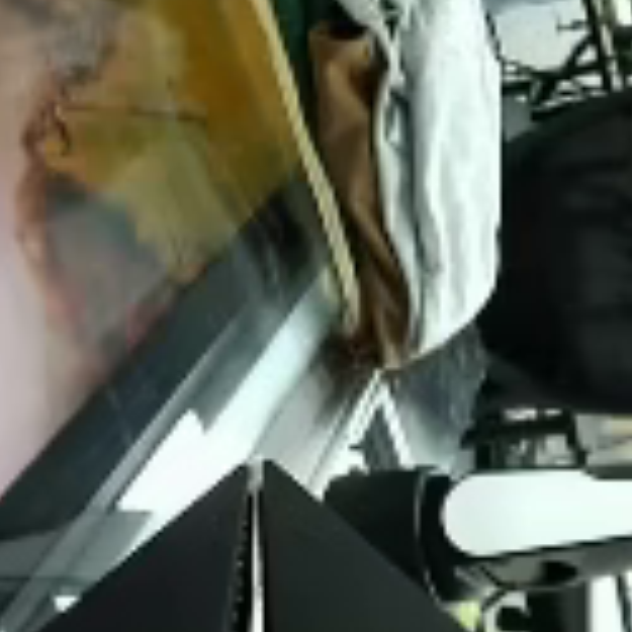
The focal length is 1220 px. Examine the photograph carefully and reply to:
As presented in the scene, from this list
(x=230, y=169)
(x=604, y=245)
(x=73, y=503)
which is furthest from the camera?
(x=604, y=245)

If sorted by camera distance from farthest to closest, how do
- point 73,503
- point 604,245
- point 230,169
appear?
point 604,245, point 230,169, point 73,503

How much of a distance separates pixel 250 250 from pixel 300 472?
0.162m

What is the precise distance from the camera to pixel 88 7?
71.4 cm

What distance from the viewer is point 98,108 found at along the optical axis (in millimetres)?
708

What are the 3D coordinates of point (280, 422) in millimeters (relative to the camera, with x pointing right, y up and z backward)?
(-25, -75, -853)

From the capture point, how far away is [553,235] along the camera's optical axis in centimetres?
187.3

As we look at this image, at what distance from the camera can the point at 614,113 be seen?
1.790m

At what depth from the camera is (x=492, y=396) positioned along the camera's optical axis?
1.980m

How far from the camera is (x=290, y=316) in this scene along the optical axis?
900mm

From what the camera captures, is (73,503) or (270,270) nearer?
(73,503)

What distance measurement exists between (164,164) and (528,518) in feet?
1.054

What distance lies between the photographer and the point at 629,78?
267.9cm

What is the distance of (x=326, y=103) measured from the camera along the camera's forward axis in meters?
0.906

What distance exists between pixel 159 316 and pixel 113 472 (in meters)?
0.114

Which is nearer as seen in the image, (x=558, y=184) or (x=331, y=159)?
(x=331, y=159)

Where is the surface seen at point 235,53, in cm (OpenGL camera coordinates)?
(-6.0, 19.5, -89.7)

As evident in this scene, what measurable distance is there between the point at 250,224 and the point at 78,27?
222mm

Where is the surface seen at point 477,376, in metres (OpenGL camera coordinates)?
(0.175, -0.066, -1.330)

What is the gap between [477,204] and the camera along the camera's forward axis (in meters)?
1.005

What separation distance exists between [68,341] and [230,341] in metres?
0.186

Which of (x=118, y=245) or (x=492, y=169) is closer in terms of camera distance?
(x=118, y=245)

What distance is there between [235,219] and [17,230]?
25.6 centimetres
